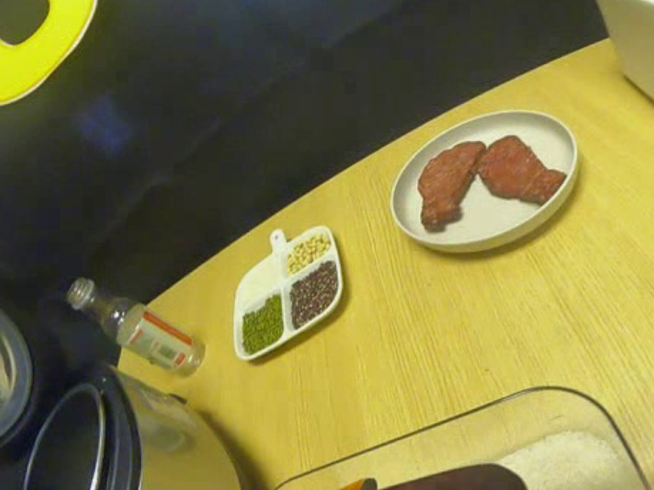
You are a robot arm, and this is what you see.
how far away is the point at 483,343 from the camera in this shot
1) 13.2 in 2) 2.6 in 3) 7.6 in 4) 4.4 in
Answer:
1
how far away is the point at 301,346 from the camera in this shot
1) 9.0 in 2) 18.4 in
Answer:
2
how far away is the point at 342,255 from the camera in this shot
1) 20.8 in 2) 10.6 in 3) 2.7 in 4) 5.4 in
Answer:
1
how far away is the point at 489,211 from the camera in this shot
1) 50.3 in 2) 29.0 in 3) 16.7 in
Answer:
3
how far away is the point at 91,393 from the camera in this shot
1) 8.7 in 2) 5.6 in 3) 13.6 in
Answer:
3
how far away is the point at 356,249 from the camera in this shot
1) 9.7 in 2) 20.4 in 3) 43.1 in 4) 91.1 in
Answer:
2
